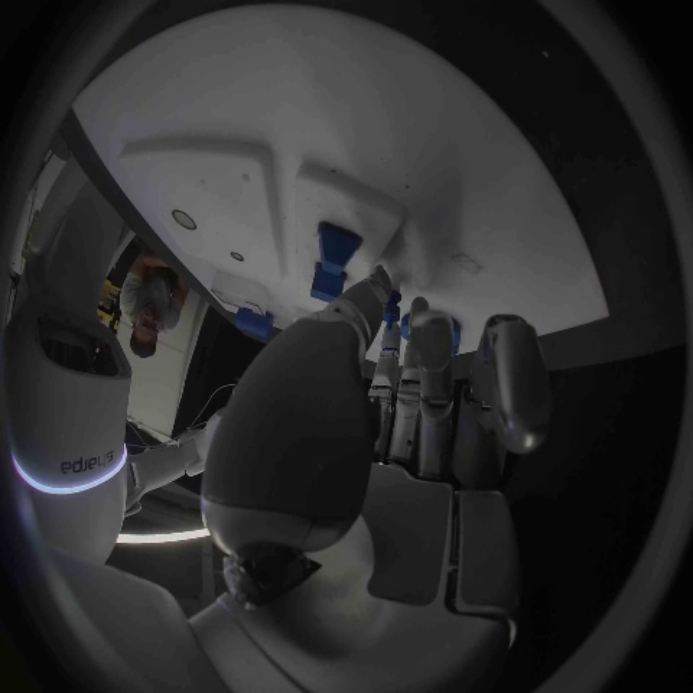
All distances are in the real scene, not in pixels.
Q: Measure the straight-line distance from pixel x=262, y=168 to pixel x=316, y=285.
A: 0.057 metres.
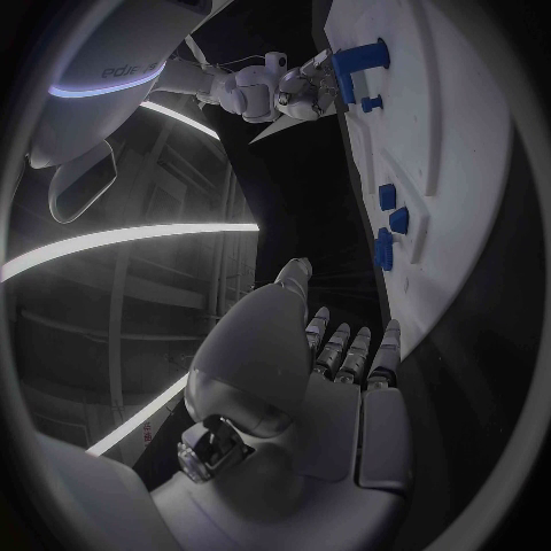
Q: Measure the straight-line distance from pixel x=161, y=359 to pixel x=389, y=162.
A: 2.921 metres.
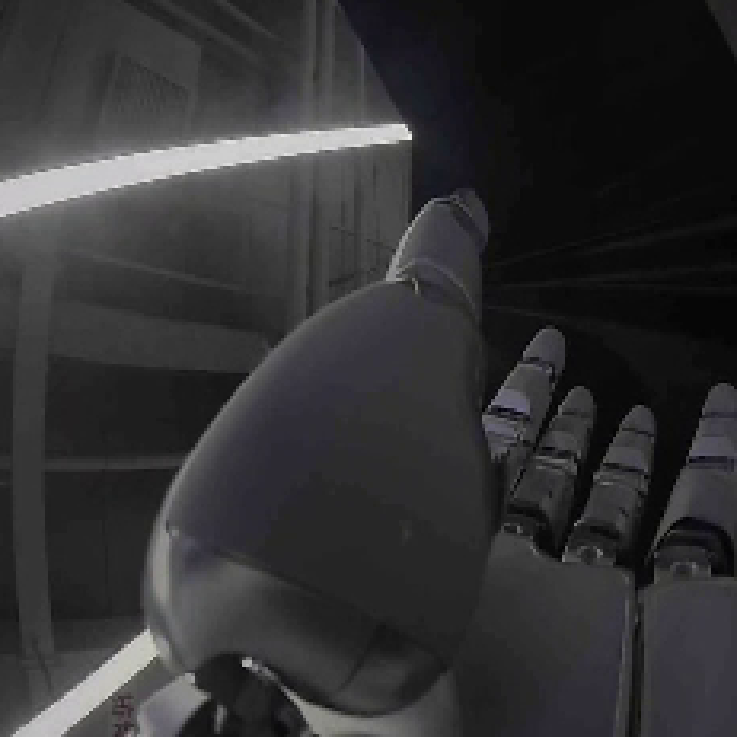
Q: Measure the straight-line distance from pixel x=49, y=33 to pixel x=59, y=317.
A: 1.483 metres.
